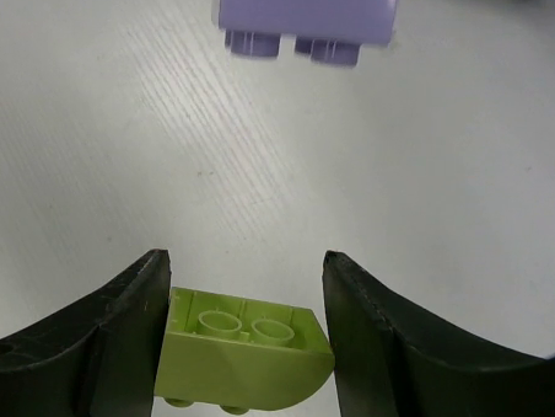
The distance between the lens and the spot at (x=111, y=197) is 28.8 centimeters.
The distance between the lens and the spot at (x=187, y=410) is 27.5 centimeters.
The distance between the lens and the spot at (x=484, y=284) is 34.0 centimeters.
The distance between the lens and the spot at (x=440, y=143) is 35.4 centimeters.
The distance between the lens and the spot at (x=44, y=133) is 28.5 centimeters.
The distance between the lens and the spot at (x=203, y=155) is 30.8 centimeters.
